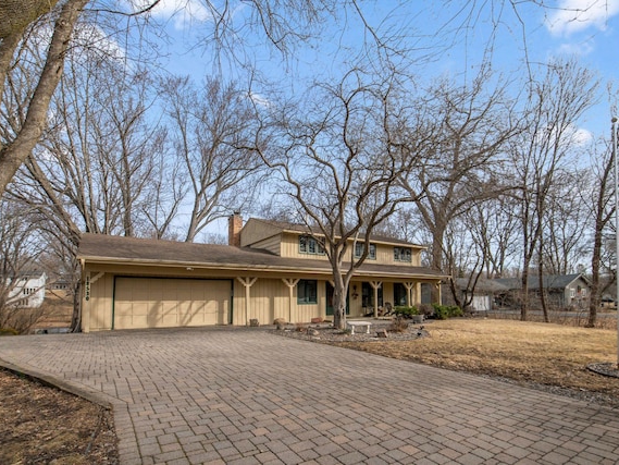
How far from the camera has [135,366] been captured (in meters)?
7.22

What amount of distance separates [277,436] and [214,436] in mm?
611

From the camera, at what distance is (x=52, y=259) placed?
31906mm

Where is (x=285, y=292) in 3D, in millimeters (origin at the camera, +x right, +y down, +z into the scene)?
(-1138, 2866, 18353)

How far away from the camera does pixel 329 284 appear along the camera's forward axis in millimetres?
20015

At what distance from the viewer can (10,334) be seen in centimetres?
1432

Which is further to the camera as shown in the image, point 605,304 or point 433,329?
point 605,304

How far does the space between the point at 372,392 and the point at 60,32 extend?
5797 mm

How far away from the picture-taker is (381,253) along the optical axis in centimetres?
2373

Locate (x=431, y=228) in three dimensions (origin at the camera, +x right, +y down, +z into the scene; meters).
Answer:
(7.30, -0.26, 22.76)

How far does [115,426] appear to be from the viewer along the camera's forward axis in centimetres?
397

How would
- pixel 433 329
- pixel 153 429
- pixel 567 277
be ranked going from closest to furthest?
pixel 153 429 → pixel 433 329 → pixel 567 277

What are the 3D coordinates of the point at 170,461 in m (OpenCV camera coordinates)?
(-1.15, 1.89, 3.19)

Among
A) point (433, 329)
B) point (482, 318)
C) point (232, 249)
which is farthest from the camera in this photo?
point (482, 318)

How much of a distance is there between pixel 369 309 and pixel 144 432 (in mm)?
18671

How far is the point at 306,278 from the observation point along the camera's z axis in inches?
711

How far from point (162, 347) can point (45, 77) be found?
287 inches

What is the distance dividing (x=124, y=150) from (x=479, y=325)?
66.2 feet

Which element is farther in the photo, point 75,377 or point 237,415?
point 75,377

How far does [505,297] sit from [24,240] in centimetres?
3987

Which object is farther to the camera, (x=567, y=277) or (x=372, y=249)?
(x=567, y=277)

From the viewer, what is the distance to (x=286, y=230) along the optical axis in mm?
19244

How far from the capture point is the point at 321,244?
14744 millimetres
